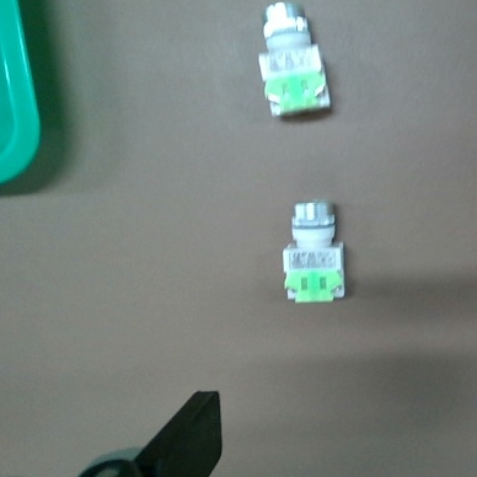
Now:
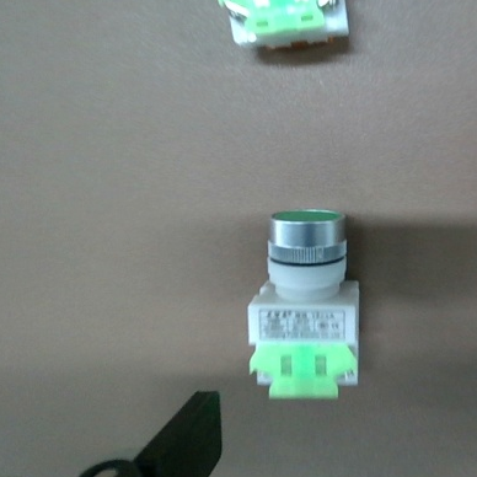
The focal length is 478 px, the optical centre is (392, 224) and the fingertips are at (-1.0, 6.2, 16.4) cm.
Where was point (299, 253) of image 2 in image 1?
[309, 222]
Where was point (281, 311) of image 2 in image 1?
[300, 253]
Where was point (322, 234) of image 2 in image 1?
[321, 211]
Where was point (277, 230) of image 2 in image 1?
[296, 211]
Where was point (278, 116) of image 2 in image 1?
[294, 151]
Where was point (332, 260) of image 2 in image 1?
[327, 225]
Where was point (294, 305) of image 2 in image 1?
[307, 249]
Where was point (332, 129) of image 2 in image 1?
[324, 157]
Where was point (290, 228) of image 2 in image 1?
[304, 208]
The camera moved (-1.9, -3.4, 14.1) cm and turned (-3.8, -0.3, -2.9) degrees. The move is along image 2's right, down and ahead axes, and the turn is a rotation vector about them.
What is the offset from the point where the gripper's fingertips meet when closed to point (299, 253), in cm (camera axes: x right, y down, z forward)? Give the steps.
In image 1: (309, 222)
Lens distortion: small
Without the rotation = (309, 222) rotated by (3.8, 0.3, 2.9) degrees = (312, 186)
Disparity in y = 186 - 253 = -67 px
Pixels from centre = 186 - 224 = -38 px
Depth = (focal length * move down - pixels from centre * move ahead) / disparity = (478 * (-3.4) - (-38) * 14.1) / (-67) = (-1625.2 - (-535.8)) / (-67) = -1089.4 / (-67) = 16.3 cm
Right of the camera = (x - centre x) * depth / focal length = (299 - 392) * 16.3 / 478 = -3.2 cm
Down from the camera = (y - centre y) * depth / focal length = (253 - 224) * 16.3 / 478 = 1.0 cm
Offset = (right, down, depth) - fingertips = (-3.2, 1.0, 16.3) - (-1.0, 6.2, 16.4) = (-2.2, -5.2, -0.1) cm
Would the fingertips close on that exact spot? no
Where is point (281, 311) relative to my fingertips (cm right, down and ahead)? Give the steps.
In image 1: (300, 253)
Lens distortion: small
Without the rotation = (300, 253) rotated by (3.8, 0.3, 2.9) degrees = (302, 217)
Disparity in y = 217 - 311 = -94 px
Pixels from centre = 217 - 224 = -7 px
Depth = (focal length * move down - pixels from centre * move ahead) / disparity = (478 * (-3.4) - (-7) * 14.1) / (-94) = (-1625.2 - (-98.7)) / (-94) = -1526.5 / (-94) = 16.2 cm
Right of the camera = (x - centre x) * depth / focal length = (281 - 392) * 16.2 / 478 = -3.8 cm
Down from the camera = (y - centre y) * depth / focal length = (311 - 224) * 16.2 / 478 = 2.9 cm
Offset = (right, down, depth) - fingertips = (-3.8, 2.9, 16.2) - (-1.0, 6.2, 16.4) = (-2.8, -3.3, -0.2) cm
Would the fingertips close on that exact spot? no
